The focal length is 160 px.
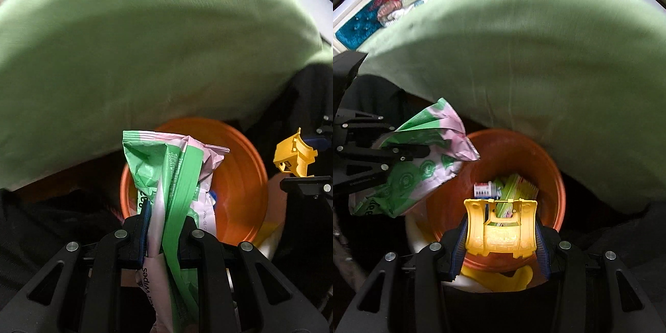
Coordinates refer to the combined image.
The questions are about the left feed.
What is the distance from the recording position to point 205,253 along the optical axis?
0.06 m

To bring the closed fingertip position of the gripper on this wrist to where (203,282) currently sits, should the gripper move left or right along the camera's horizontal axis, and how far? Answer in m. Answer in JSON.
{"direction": "right", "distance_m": 0.020}

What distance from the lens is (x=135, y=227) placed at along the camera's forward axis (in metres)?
0.08

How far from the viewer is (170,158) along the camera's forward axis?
0.09 m

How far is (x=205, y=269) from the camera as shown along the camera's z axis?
5.4 centimetres

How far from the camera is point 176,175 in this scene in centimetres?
8.9

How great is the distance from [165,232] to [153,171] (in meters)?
0.04

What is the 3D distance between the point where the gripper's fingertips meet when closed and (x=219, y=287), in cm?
9.1

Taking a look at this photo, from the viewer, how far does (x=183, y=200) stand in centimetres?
8.3

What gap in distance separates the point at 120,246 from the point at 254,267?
0.06m

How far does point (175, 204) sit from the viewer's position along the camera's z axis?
8.1cm

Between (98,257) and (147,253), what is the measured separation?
0.03m

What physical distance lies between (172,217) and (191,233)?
1.3cm

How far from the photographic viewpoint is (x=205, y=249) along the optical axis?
64 millimetres

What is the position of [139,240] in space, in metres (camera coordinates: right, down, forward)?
(-0.014, 0.038, 0.073)

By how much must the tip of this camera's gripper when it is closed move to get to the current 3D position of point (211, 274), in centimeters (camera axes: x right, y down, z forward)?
(2.4, 0.8, -8.0)

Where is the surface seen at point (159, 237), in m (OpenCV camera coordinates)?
(-0.003, 0.036, 0.076)

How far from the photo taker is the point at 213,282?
0.05m

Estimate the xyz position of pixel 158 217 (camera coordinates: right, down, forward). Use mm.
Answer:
(-4, 26, 78)

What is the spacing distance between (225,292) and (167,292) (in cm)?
4.0
